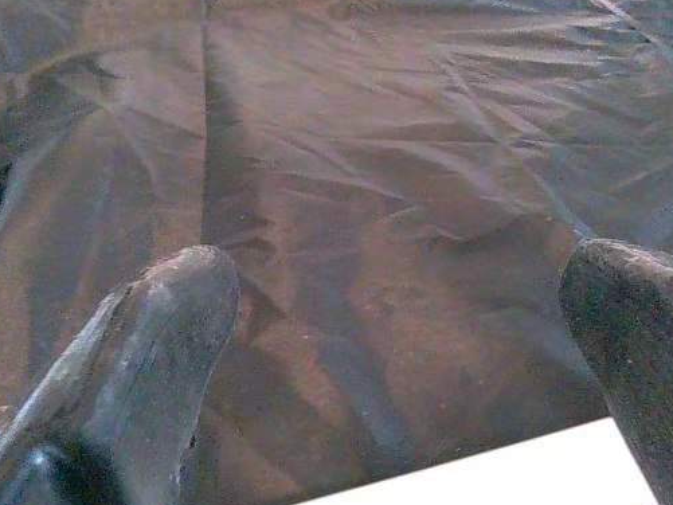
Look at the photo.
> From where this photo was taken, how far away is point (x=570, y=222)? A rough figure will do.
Somewhere near 25 cm.
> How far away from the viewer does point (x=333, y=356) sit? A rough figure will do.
It's 19 cm away.
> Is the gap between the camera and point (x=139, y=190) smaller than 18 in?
yes
